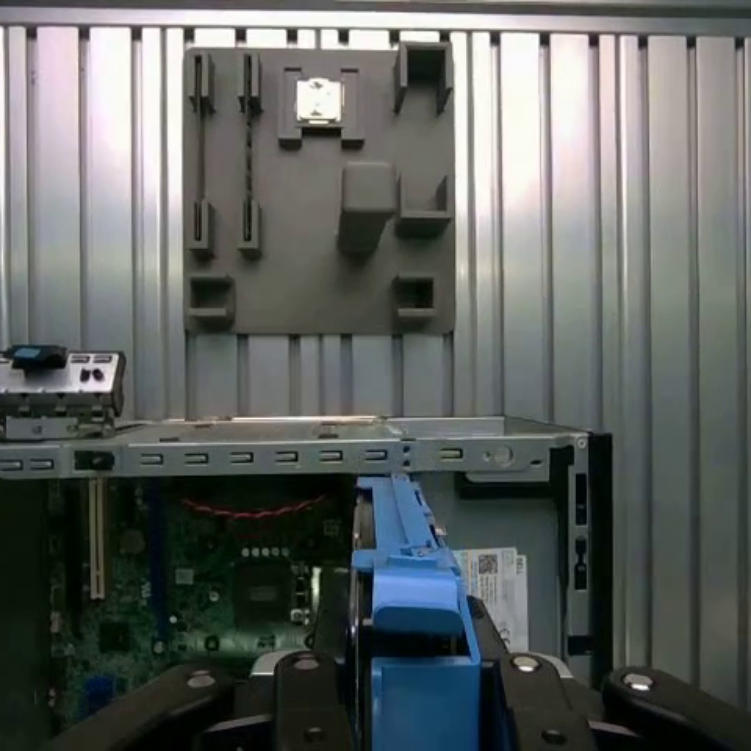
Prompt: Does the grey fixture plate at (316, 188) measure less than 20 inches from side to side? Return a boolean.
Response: true

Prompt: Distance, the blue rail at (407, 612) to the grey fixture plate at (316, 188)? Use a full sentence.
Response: Taking depth into account, the blue rail at (407, 612) and the grey fixture plate at (316, 188) are 398 millimeters apart.

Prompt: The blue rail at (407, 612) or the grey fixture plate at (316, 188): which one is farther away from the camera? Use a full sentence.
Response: Of the blue rail at (407, 612) and the grey fixture plate at (316, 188), the one with the larger depth is the grey fixture plate.

